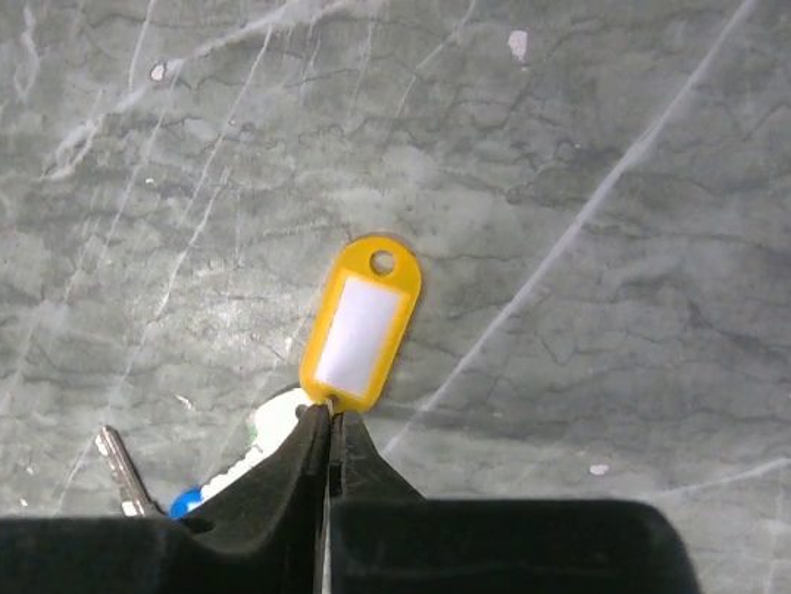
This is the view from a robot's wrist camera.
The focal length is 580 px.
Would the yellow-tagged key at pixel (372, 287) go between two walls 0.009 m apart? Write 1 for yes and 0 for no.
0
What does the yellow-tagged key at pixel (372, 287) measure lengthwise?
That's around 0.046 m.
what depth is the yellow-tagged key at pixel (372, 287) at
0.142 m, roughly.
